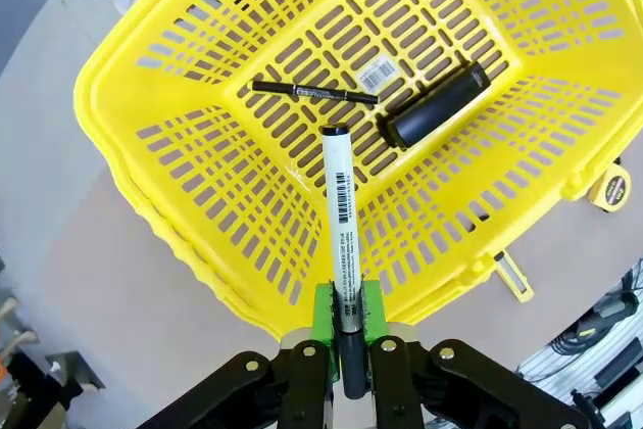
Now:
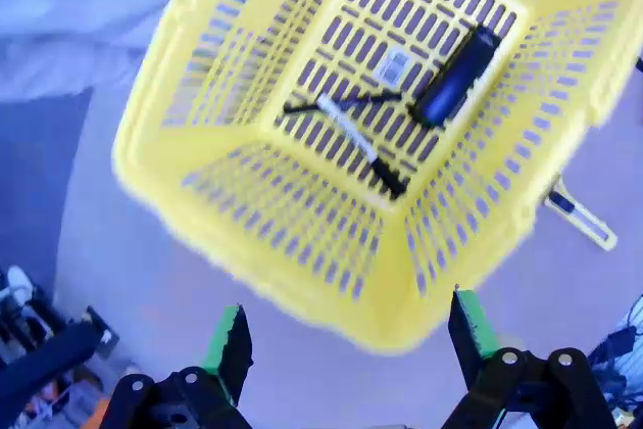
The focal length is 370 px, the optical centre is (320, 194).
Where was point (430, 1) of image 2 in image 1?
[434, 23]
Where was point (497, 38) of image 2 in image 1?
[487, 81]
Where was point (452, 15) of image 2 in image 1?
[450, 44]
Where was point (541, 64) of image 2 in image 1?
[524, 121]
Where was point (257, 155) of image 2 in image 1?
[212, 121]
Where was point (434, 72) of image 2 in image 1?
[414, 91]
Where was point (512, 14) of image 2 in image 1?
[505, 63]
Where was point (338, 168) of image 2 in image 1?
[290, 156]
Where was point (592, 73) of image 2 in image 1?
[580, 150]
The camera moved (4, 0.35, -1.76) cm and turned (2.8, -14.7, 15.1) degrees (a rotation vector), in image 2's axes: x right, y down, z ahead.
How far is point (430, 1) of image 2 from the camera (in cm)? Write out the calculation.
Same point in image 1: (434, 23)
Lens distortion: too large to triangulate
Estimated depth ≈ 33.2 cm
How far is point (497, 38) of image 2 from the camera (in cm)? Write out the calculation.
Same point in image 1: (487, 81)
Lens distortion: too large to triangulate
Estimated depth ≈ 29.6 cm
